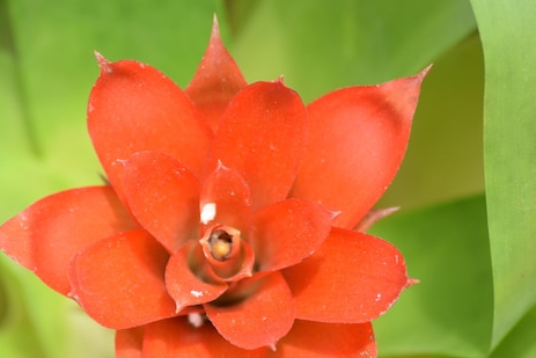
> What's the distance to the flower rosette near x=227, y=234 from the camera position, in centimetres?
26.5 centimetres
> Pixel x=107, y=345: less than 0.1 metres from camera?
No
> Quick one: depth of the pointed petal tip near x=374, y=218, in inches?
10.7 inches
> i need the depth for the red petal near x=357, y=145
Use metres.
0.270 metres
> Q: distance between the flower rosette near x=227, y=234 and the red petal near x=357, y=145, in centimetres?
3.3 centimetres
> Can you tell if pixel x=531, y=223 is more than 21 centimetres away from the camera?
Yes
